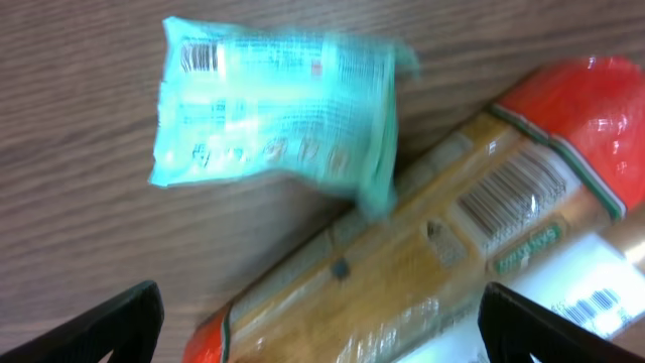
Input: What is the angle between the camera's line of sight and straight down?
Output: 15°.
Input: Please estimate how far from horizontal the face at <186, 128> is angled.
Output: 6°.
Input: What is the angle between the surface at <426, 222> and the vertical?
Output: 46°.
